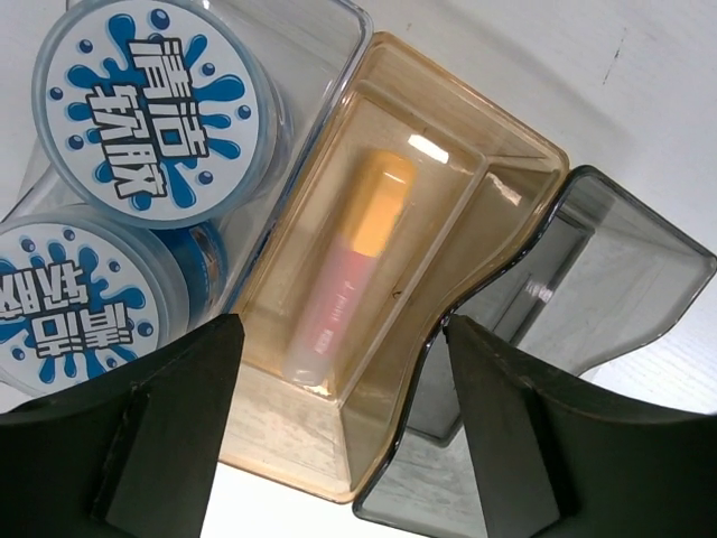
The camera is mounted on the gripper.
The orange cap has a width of 0.9 in.
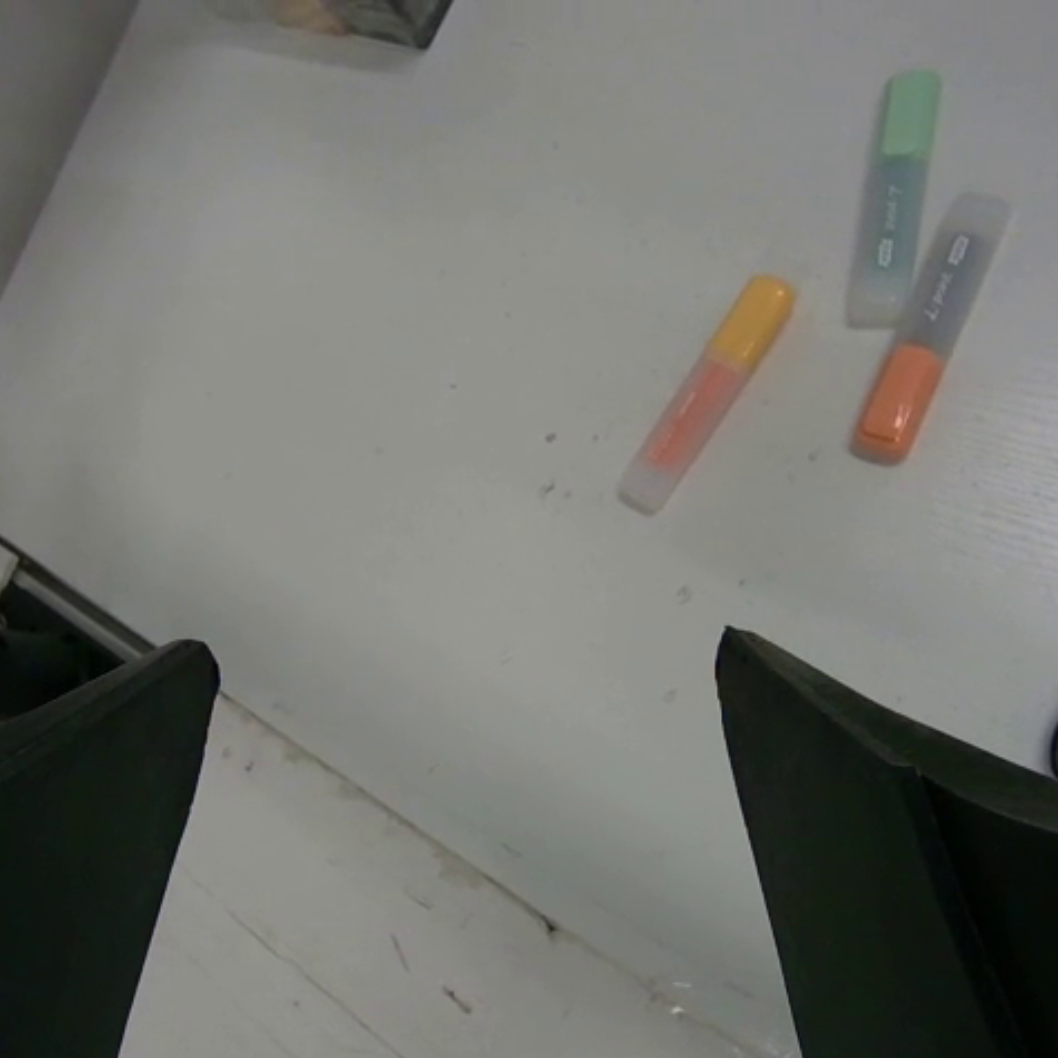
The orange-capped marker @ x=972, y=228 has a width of 0.9 in.
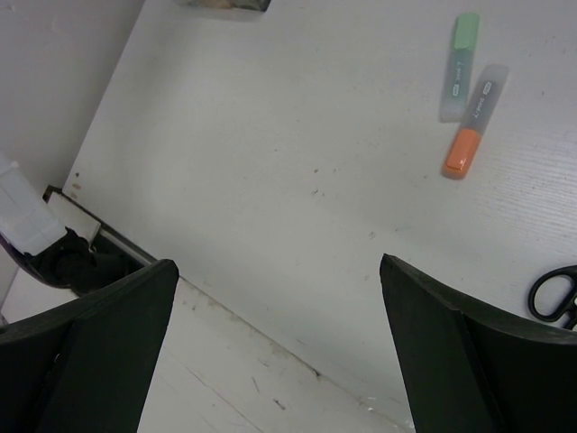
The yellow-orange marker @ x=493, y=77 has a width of 0.9 in.
